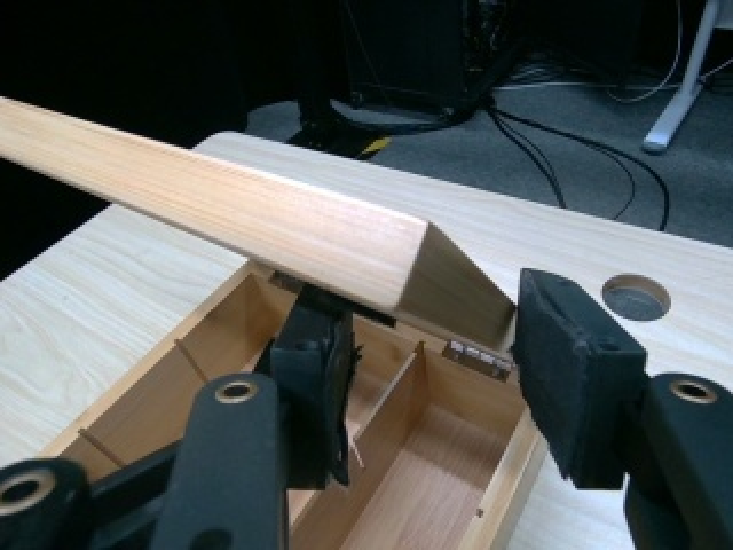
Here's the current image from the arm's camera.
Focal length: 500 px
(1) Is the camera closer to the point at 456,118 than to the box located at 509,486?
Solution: no
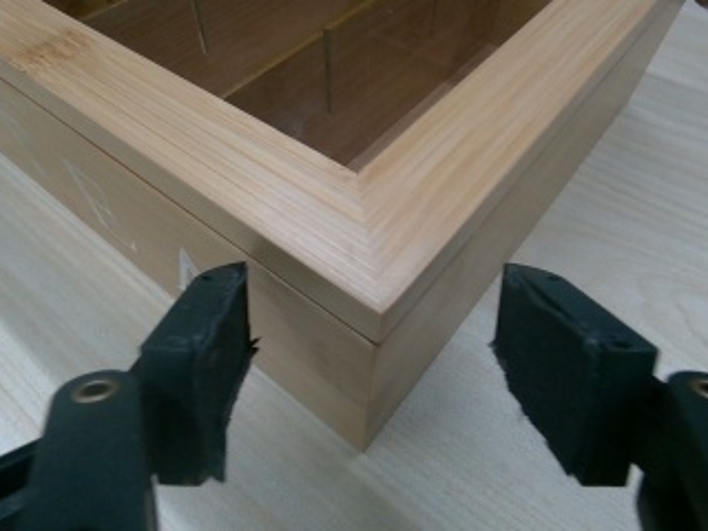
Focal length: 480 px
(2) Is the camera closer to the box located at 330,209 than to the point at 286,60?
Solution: yes
